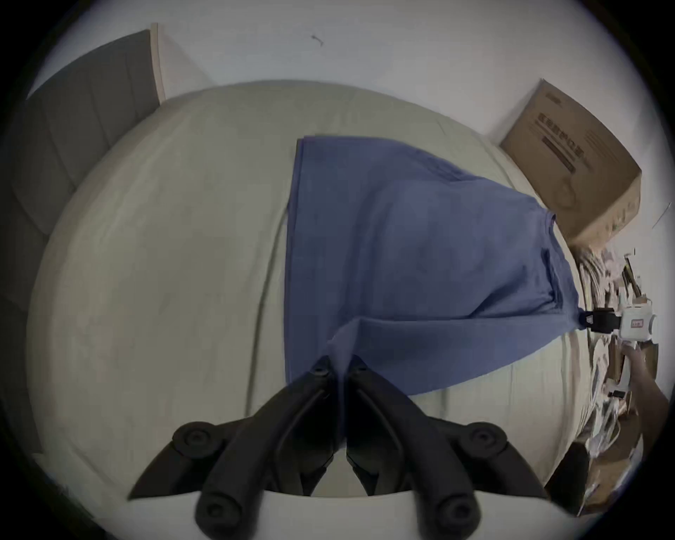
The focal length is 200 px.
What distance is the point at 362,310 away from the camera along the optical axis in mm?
165

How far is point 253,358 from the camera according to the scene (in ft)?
0.403

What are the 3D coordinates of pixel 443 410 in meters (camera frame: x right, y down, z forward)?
(0.088, 0.116, 0.125)

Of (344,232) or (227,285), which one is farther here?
(344,232)

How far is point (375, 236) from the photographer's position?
202mm

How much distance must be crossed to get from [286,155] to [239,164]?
0.061m

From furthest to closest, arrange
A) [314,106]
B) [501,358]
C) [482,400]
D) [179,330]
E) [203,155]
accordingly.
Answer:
[314,106] > [203,155] > [501,358] > [482,400] > [179,330]

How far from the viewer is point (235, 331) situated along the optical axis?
0.129 metres

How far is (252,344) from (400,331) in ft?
0.391

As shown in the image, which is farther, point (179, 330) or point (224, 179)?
point (224, 179)

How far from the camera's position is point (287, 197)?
0.193m

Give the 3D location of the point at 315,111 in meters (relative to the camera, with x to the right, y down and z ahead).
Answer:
(-0.045, -0.322, 0.317)

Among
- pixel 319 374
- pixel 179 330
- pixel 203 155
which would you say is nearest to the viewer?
pixel 319 374

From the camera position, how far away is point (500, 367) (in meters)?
0.158

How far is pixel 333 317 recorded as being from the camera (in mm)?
156

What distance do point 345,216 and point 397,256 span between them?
6.9 centimetres

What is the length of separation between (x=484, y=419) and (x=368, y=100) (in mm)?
695

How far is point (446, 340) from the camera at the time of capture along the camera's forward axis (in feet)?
0.533

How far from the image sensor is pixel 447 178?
0.951ft

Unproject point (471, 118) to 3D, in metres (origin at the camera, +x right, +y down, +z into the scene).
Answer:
(0.581, -0.660, 0.565)

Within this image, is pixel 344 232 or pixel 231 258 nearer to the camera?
pixel 231 258

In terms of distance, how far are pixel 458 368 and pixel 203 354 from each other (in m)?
0.218

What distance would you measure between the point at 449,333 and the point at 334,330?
0.365 feet
